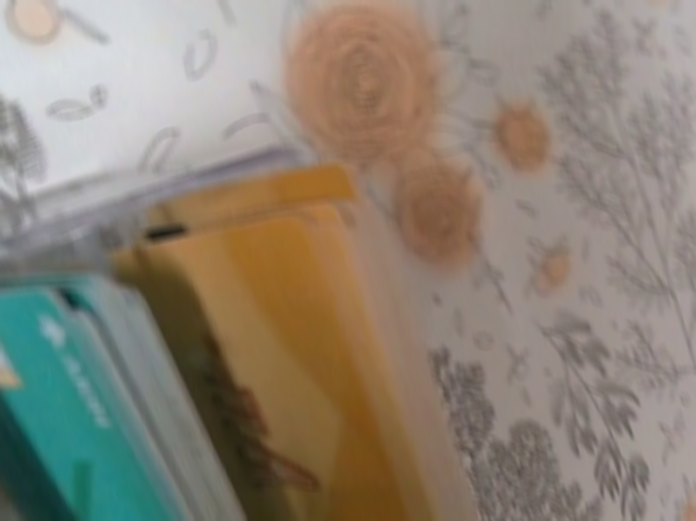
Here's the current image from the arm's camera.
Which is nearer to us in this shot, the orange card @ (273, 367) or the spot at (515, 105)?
I'd say the orange card @ (273, 367).
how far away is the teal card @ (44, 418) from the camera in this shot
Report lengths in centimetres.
Somewhere near 10.6 centimeters.
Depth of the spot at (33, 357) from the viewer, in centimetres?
The depth is 10.1 centimeters.
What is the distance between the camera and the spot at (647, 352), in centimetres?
Maybe 24.5 centimeters.
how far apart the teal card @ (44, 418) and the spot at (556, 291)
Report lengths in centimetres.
Around 16.5 centimeters.
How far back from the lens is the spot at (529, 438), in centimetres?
Maybe 22.2 centimeters.
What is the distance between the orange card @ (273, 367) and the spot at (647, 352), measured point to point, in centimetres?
Somewhere around 18.8 centimeters.
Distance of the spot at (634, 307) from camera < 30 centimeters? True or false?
true
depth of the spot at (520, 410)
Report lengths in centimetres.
Looks like 21.9 centimeters.
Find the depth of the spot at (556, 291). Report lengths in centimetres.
It's about 22.0 centimeters away.
